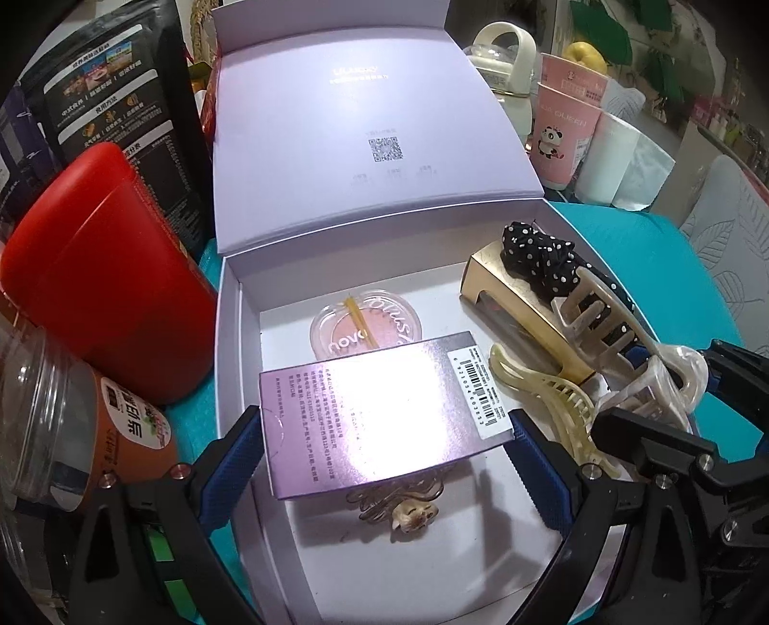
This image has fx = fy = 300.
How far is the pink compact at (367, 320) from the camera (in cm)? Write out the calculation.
Physical size: about 5.4 cm
Endpoints: (310, 332), (415, 311)
Size in pixels = sqrt((415 - 310)^2 + (332 - 311)^2) = 107 px
Distance = focal length * physical size / size in pixels = 300 * 5.4 / 107 = 15.1 cm
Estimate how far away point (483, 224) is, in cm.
18.6
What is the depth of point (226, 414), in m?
0.11
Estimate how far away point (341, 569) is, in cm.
10.8
